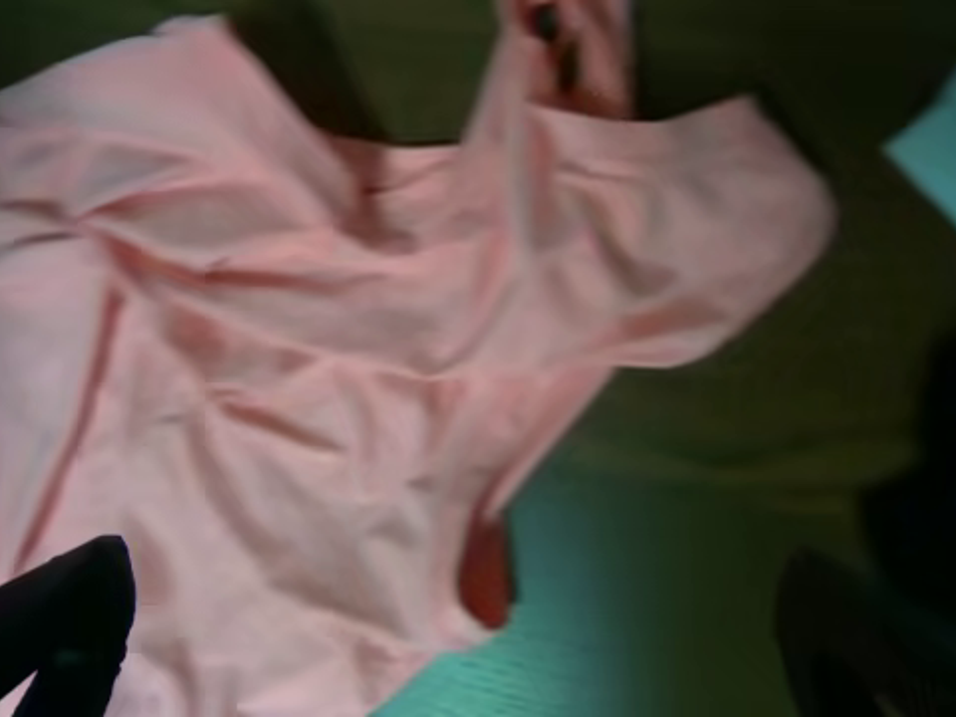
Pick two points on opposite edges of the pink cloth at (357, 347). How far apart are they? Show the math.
Actual span ≈ 32.0 cm
Edges: (268, 72), (454, 648)
Apparent span = √((454 − 268)² + (648 − 72)²) = 605 px
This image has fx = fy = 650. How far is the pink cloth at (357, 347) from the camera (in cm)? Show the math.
Distance from the camera = focal length × actual span / apparent span = 650 × 32.0 / 605 = 34.4 cm
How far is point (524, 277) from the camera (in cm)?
31.7
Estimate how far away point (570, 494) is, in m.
0.318
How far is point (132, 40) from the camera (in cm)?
38.5
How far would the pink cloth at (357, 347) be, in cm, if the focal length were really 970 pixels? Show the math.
Distance from the camera = focal length × actual span / apparent span = 970 × 32.0 / 605 = 51.3 cm
